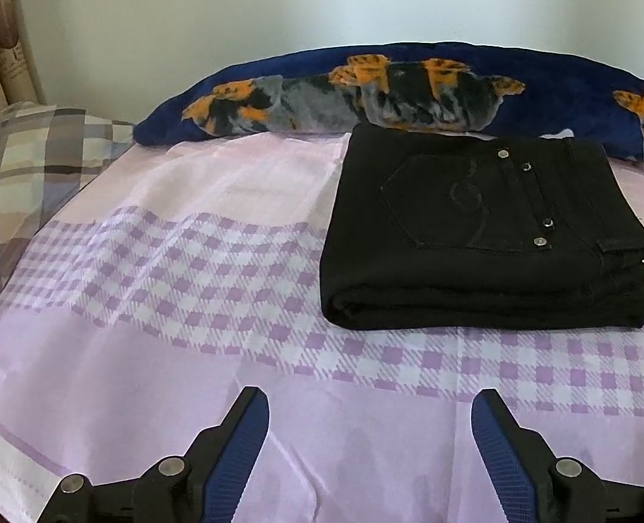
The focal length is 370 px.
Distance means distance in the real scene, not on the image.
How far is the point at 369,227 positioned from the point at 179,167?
305 millimetres

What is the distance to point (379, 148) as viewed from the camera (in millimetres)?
343

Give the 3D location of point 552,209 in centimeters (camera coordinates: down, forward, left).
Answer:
(-4.8, 25.8, -18.7)

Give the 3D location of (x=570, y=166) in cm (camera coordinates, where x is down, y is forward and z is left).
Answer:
(-9.3, 27.0, -22.0)

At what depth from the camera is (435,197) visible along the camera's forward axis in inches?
11.56

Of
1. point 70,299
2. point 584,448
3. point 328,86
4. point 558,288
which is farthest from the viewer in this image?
point 328,86

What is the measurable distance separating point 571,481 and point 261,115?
1.644 ft

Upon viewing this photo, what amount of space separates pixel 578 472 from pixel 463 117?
1.464 feet

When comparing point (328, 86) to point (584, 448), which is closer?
point (584, 448)

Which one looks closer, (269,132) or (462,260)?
(462,260)

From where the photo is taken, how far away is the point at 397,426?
0.636 ft

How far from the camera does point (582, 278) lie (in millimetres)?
213

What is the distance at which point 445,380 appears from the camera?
0.694ft

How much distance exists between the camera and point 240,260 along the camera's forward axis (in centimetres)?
31.4

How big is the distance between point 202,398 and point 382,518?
5.37 inches

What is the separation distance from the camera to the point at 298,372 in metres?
0.228

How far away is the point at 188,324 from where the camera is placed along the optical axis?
0.875ft

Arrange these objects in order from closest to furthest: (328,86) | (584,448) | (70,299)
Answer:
1. (584,448)
2. (70,299)
3. (328,86)

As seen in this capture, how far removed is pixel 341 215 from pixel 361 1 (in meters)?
0.413

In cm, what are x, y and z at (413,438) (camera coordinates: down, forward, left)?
(10.0, 18.7, -5.1)

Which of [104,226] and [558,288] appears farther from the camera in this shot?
[104,226]

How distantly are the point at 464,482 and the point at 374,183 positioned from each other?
242mm

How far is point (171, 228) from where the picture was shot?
37.3cm
